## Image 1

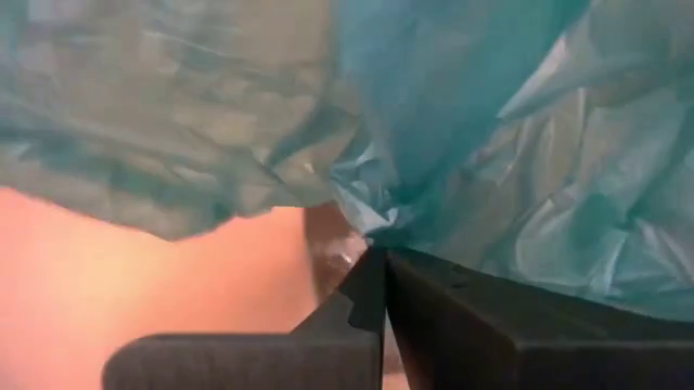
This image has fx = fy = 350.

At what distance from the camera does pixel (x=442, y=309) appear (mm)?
64
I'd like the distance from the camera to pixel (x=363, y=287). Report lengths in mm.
76
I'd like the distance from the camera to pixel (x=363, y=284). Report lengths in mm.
78
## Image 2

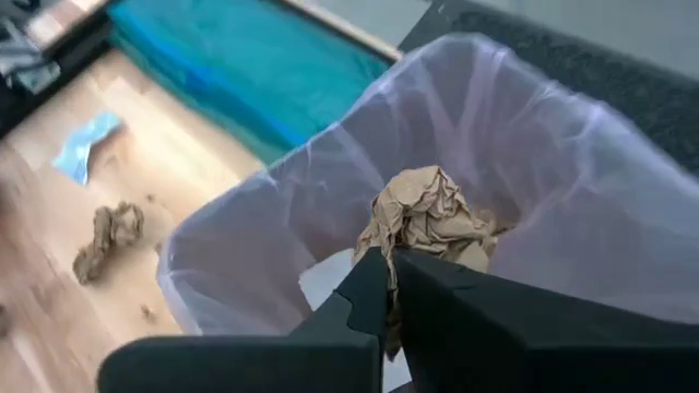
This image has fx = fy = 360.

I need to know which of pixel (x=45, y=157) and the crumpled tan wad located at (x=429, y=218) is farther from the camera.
pixel (x=45, y=157)
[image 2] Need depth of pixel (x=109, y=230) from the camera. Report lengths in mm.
419
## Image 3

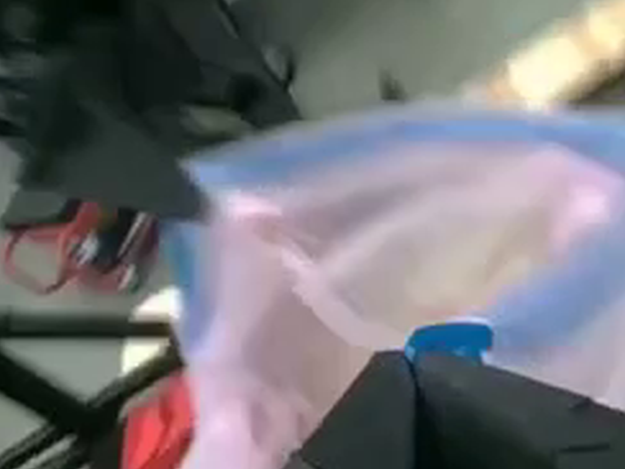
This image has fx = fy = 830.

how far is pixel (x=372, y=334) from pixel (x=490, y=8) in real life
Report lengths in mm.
2236
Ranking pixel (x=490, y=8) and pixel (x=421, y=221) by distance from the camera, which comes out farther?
pixel (x=490, y=8)
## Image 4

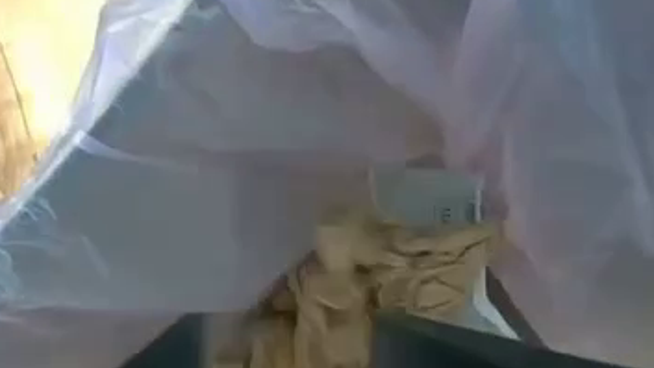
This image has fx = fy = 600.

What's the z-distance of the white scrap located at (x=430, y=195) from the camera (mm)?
206
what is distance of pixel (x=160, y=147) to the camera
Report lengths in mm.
121
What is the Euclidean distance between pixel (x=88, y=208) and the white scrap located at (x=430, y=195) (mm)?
124
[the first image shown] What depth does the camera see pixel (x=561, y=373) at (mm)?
35
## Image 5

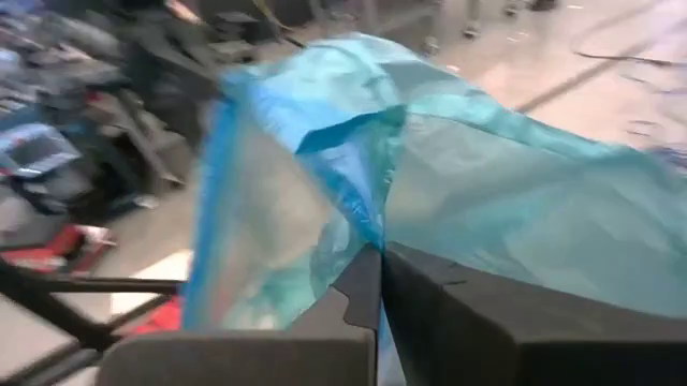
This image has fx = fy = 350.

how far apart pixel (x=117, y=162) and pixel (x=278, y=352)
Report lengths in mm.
2693
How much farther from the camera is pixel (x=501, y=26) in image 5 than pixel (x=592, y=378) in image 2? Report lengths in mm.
3203
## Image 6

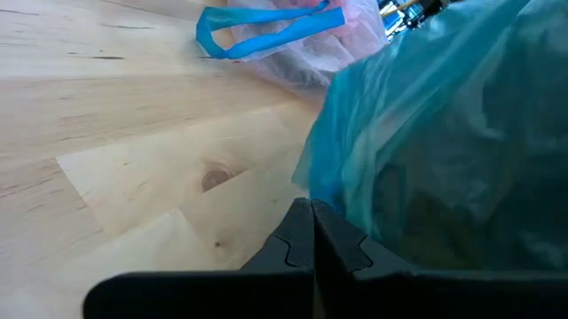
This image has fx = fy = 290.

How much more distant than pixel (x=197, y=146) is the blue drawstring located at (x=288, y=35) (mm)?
77
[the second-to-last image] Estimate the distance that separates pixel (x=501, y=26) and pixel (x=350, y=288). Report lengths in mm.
3843
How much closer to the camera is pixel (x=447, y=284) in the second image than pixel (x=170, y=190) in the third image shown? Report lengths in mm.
237
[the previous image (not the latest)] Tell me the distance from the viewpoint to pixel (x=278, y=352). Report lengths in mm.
36
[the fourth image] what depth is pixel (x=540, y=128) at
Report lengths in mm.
157
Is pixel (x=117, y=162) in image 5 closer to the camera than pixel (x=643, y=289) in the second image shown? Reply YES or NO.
NO
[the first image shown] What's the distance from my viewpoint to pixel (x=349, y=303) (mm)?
69
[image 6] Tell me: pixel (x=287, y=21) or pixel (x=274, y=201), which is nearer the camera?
pixel (x=274, y=201)
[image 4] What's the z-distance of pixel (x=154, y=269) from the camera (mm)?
142
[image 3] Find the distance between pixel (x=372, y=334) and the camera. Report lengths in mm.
269
